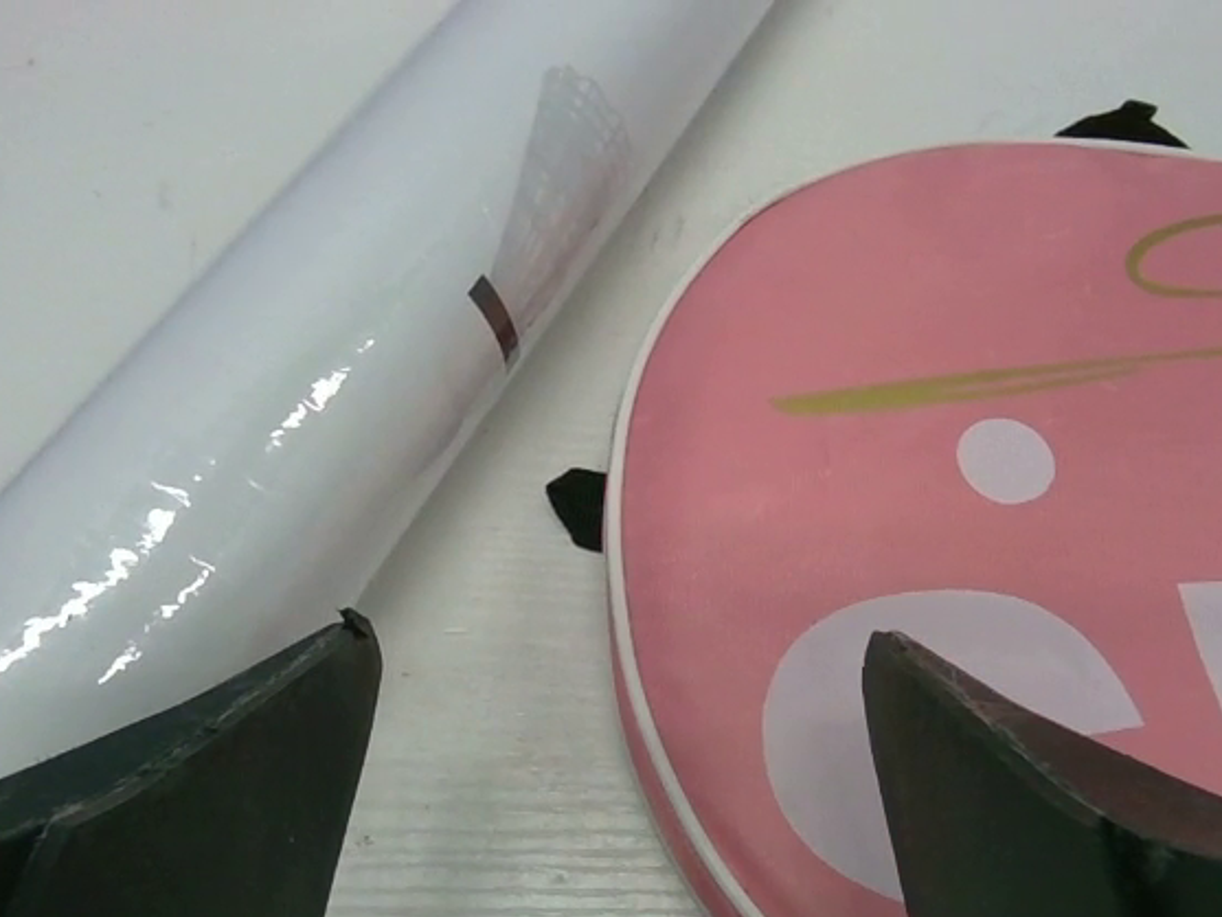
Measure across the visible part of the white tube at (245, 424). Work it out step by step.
Real span: about 6.3 cm
Edge pixels: (150, 334), (384, 555)
Span in the image = sqrt((384 - 150)^2 + (555 - 334)^2) = 322 px
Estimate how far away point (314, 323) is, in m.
0.186
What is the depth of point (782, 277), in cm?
22.9
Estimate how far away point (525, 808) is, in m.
0.203
